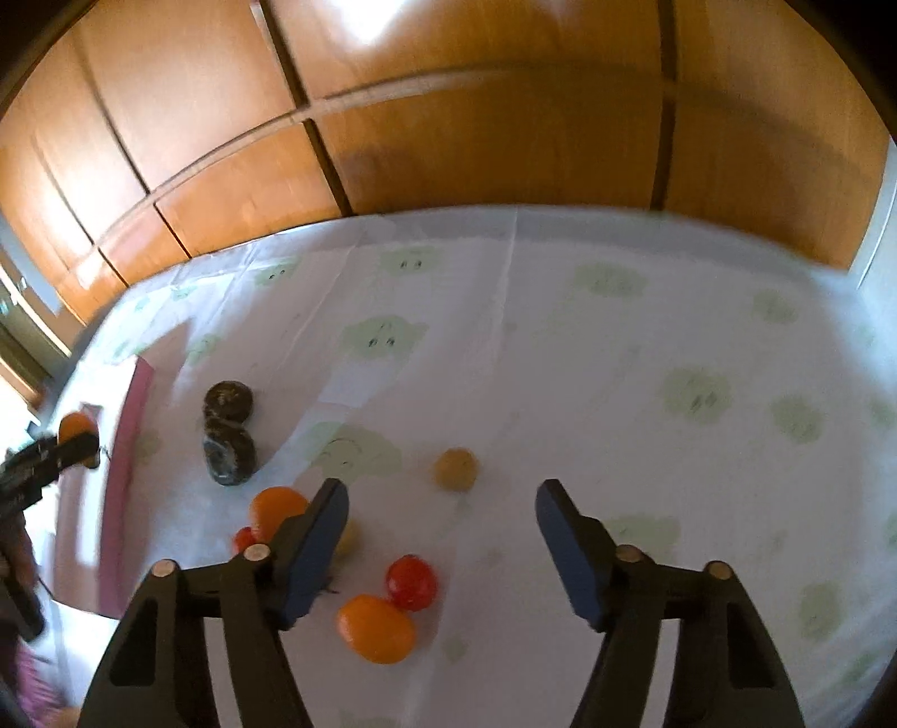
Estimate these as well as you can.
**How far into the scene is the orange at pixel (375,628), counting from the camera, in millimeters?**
129 mm

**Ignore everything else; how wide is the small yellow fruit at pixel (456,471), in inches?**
1.0 in

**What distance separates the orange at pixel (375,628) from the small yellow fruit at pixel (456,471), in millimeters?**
92 mm

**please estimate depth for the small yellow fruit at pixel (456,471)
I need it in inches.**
7.1 in

